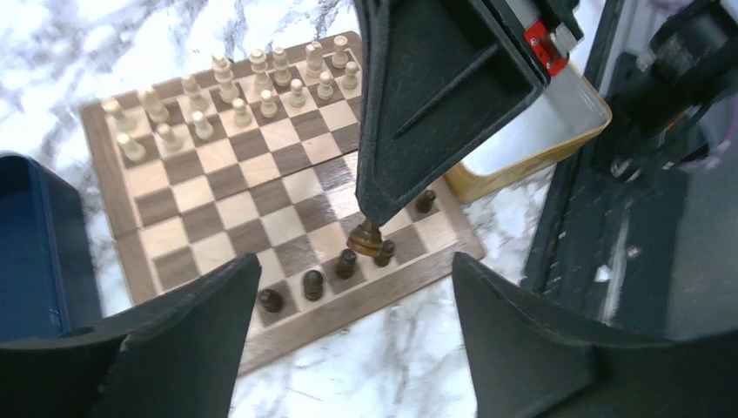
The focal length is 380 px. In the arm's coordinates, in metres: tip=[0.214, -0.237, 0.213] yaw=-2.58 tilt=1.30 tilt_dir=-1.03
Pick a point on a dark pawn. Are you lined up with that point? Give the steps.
Dark pawn: at (313, 276)
Going straight down, the gripper lands at: (342, 325)
Gap right in the picture ~ -0.025 m
Gap up in the picture ~ 0.032 m
Picture right, in the arm's axes = (cos(yaw), sin(yaw)) = (cos(-2.58), sin(-2.58)) = (-0.846, -0.533)
Picture up, in the arm's axes = (-sin(yaw), cos(yaw)) = (0.533, -0.846)
Move = gap right * picture right + gap up * picture up = -0.025 * (-0.846, -0.533) + 0.032 * (0.533, -0.846) = (0.038, -0.014) m
New position = tip + move = (0.214, -0.237) + (0.038, -0.014) = (0.252, -0.251) m
Length of the move = sqrt(0.038**2 + (-0.014)**2) = 0.040 m
Lined up (within 0.02 m)? 0.040 >= 0.02, so no
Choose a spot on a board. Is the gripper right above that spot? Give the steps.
Board: at (211, 202)
Going straight down, the gripper lands at: (342, 325)
Gap right in the picture ~ -0.119 m
Gap up in the picture ~ 0.101 m
Picture right, in the arm's axes = (cos(yaw), sin(yaw)) = (cos(-2.58), sin(-2.58)) = (-0.846, -0.533)
Picture up, in the arm's axes = (-sin(yaw), cos(yaw)) = (0.533, -0.846)
Move = gap right * picture right + gap up * picture up = -0.119 * (-0.846, -0.533) + 0.101 * (0.533, -0.846) = (0.155, -0.022) m
New position = tip + move = (0.214, -0.237) + (0.155, -0.022) = (0.369, -0.259) m
Length of the move = sqrt(0.155**2 + (-0.022)**2) = 0.157 m
Lined up (within 0.02 m)? 0.157 >= 0.02, so no
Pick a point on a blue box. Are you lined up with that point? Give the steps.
Blue box: at (60, 311)
Going straight down, the gripper lands at: (342, 325)
Gap right in the picture ~ -0.195 m
Gap up in the picture ~ 0.001 m
Picture right, in the arm's axes = (cos(yaw), sin(yaw)) = (cos(-2.58), sin(-2.58)) = (-0.846, -0.533)
Picture up, in the arm's axes = (-sin(yaw), cos(yaw)) = (0.533, -0.846)
Move = gap right * picture right + gap up * picture up = -0.195 * (-0.846, -0.533) + 0.001 * (0.533, -0.846) = (0.166, 0.103) m
New position = tip + move = (0.214, -0.237) + (0.166, 0.103) = (0.380, -0.134) m
Length of the move = sqrt(0.166**2 + 0.103**2) = 0.195 m
Lined up (within 0.02 m)? 0.195 >= 0.02, so no
